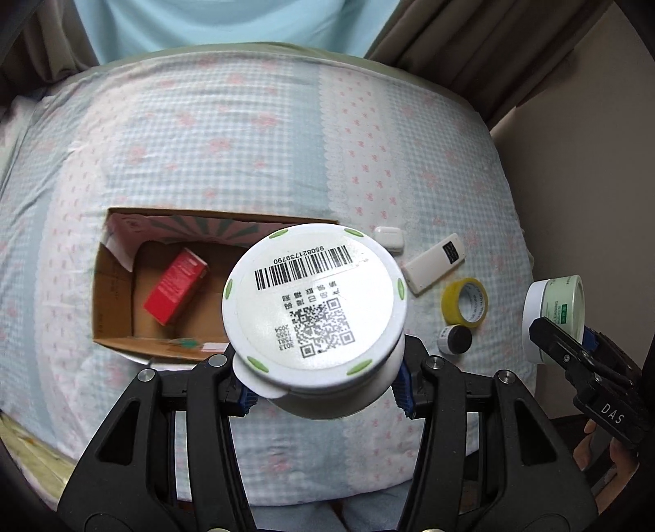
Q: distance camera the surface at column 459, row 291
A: 16.0 inches
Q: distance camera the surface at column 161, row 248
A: 12.8 inches
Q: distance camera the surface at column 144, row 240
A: 12.3 inches
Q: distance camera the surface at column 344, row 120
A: 19.2 inches
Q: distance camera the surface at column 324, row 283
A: 3.1 inches
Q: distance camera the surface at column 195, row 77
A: 16.7 inches
